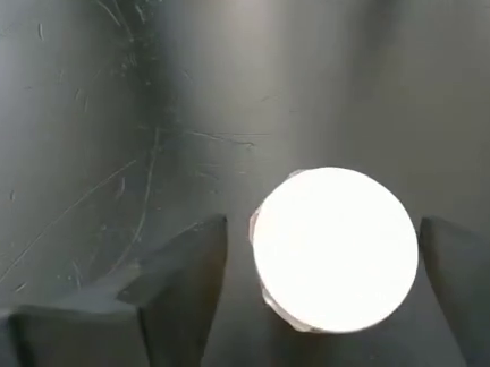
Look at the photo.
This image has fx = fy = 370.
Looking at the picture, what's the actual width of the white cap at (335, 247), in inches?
1.8 in
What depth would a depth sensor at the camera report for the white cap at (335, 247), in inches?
3.9 in
